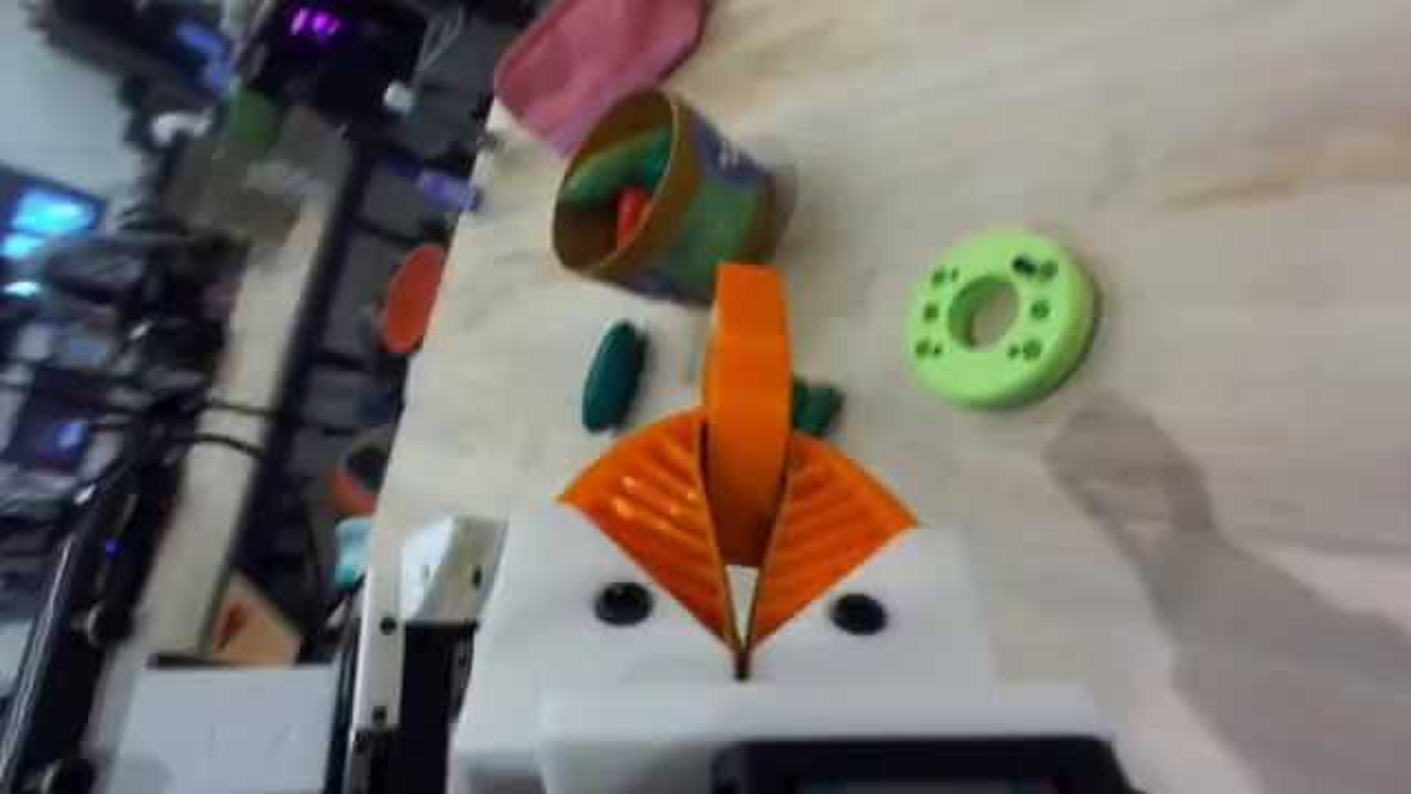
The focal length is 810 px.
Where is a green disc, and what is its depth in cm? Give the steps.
Location: (1002, 373)
Edges: (940, 389), (1062, 252)
Size in pixels = sqrt((1062 - 940)^2 + (389 - 252)^2) = 183 px
True size: about 8.1 cm
Depth = focal length * true size / size in pixels = 810 * 8.1 / 183 = 35.9 cm
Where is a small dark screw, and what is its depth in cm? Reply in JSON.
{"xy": [865, 609], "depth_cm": 12.4}
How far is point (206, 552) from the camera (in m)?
1.95
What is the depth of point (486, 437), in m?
0.78
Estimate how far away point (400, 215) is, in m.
2.76
